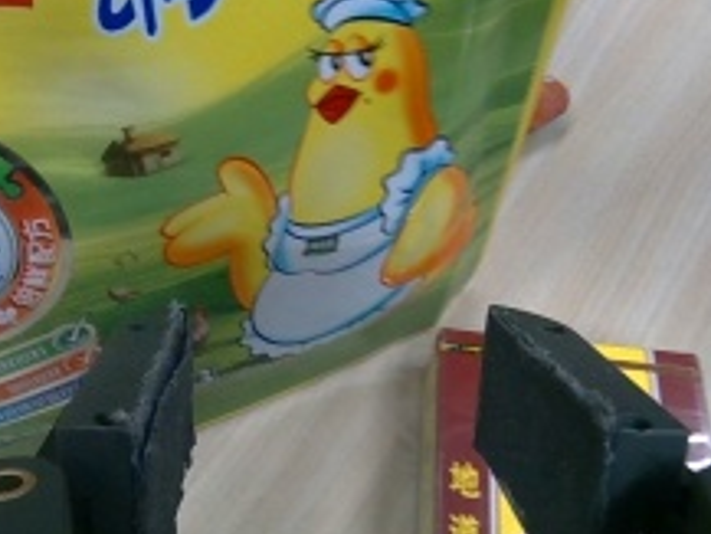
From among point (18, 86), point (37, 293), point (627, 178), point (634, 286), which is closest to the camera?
point (18, 86)

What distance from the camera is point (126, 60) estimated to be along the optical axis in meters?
0.10

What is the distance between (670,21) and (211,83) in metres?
0.21

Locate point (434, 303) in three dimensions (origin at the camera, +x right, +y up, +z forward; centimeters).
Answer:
(1.9, -0.9, 17.9)

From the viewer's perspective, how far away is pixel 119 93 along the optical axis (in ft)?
0.32

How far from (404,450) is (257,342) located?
4.8 cm

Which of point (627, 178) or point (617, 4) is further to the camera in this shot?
point (617, 4)

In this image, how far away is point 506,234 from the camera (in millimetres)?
209

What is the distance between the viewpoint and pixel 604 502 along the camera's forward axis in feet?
0.24

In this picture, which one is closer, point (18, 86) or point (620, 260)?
point (18, 86)

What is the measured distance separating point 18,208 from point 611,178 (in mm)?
175

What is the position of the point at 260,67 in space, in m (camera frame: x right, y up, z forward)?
(-0.014, 0.029, 0.105)

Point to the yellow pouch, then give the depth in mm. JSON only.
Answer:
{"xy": [122, 135], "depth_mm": 102}

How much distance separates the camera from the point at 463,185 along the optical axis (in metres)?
0.15

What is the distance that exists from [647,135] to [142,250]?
0.17 metres

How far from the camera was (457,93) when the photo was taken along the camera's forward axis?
0.13 metres

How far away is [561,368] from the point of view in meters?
0.09

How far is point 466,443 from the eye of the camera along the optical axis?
5.93 inches
